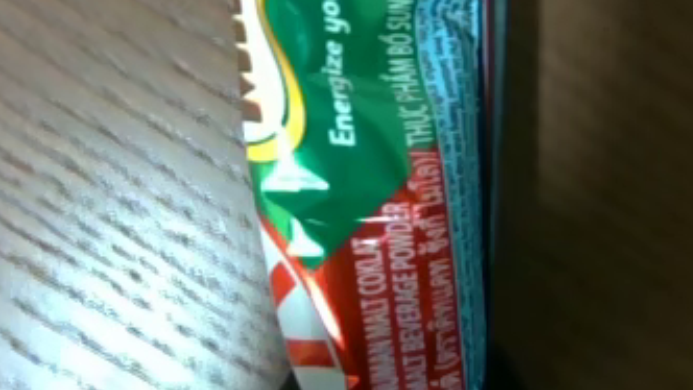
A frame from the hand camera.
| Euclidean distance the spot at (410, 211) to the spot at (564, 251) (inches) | 1.6 |
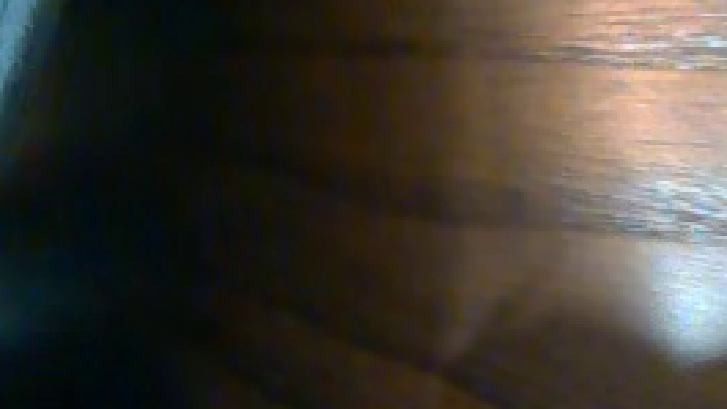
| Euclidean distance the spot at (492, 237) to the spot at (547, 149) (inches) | 0.4 |
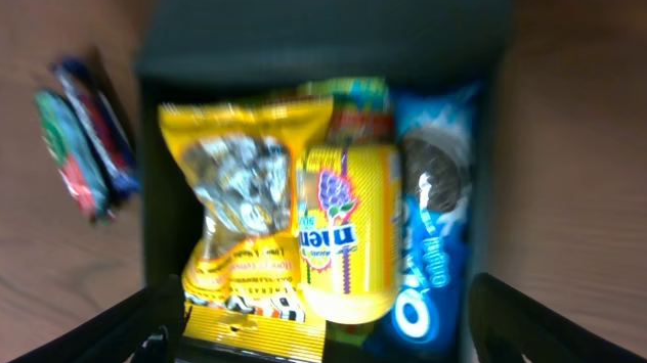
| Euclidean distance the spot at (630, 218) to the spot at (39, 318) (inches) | 22.1 |
